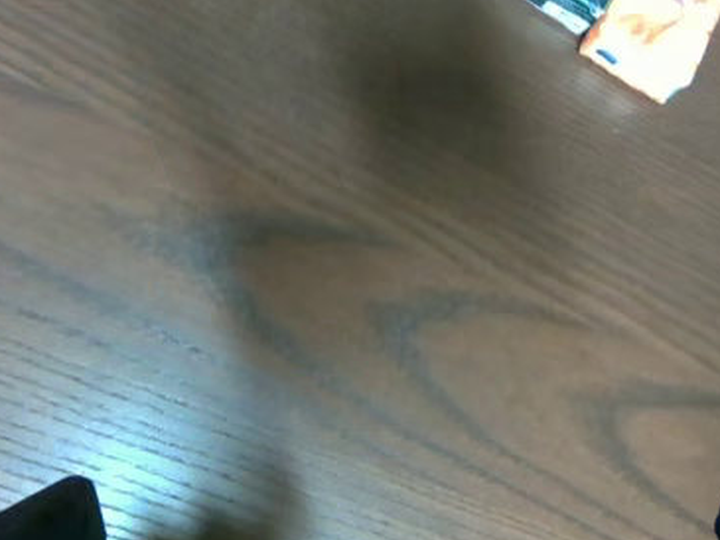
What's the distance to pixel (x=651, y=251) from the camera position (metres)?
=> 0.314 metres.
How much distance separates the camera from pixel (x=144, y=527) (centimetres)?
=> 25.8 centimetres.
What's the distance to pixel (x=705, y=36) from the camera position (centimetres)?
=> 29.6 centimetres.
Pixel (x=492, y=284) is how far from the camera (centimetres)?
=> 29.6 centimetres.
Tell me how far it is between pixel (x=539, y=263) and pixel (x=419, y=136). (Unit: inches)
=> 3.2 inches.
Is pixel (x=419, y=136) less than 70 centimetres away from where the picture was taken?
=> Yes.
